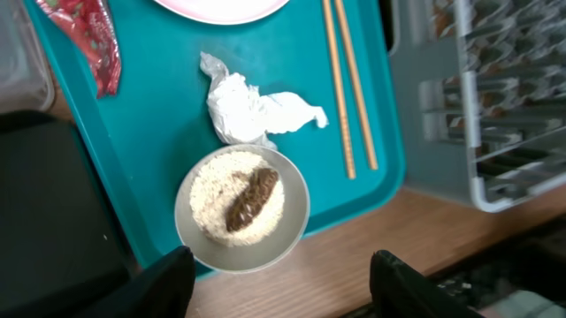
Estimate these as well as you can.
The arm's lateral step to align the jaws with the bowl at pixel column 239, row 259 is 0.04 m to the left.
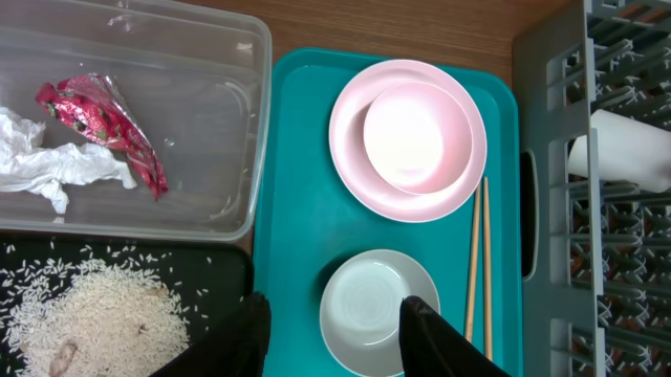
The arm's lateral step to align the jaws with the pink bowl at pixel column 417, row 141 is 0.09 m to the right.
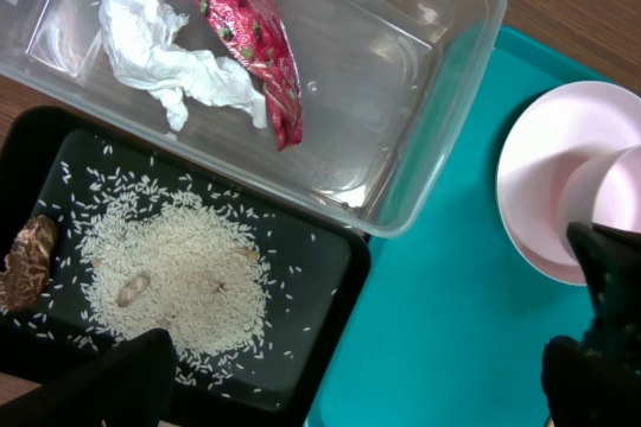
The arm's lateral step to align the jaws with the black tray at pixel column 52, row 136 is 0.24 m to the left.
